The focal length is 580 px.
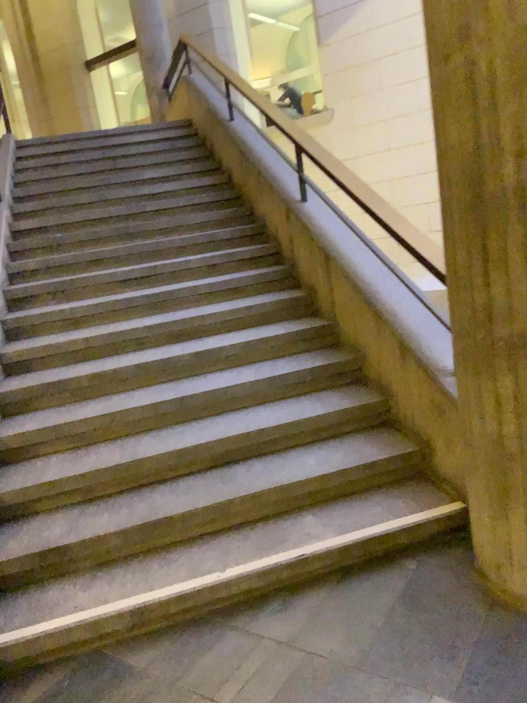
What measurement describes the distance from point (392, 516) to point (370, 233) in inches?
55.0

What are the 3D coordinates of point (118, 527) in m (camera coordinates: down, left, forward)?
(0.77, 0.60, 2.43)

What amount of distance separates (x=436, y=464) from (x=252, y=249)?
2.39 meters

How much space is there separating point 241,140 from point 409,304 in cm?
254

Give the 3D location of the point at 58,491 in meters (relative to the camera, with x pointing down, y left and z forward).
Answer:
(0.68, 0.94, 2.67)

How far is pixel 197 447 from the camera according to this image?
9.15 ft

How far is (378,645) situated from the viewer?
6.36ft

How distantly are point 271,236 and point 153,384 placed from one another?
1666 millimetres

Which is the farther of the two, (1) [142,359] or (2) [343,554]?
(1) [142,359]

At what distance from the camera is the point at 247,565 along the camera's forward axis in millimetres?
2258

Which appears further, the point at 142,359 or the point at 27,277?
the point at 27,277

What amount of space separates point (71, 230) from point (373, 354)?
2.85 meters

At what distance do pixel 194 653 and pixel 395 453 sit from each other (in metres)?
1.26

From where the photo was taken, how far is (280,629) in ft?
6.88

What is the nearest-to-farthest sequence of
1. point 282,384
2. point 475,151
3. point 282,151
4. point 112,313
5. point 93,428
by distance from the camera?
point 475,151 < point 93,428 < point 282,384 < point 112,313 < point 282,151

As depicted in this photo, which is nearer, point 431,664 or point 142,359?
point 431,664

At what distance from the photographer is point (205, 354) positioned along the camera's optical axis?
347cm

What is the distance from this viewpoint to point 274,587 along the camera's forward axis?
7.54ft

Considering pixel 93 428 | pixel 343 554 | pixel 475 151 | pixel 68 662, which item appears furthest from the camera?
pixel 93 428

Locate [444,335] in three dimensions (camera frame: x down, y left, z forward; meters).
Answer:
(-0.04, -0.82, 2.61)

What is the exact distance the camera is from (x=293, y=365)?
132 inches

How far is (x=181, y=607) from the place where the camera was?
221 centimetres

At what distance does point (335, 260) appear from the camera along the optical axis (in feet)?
11.3
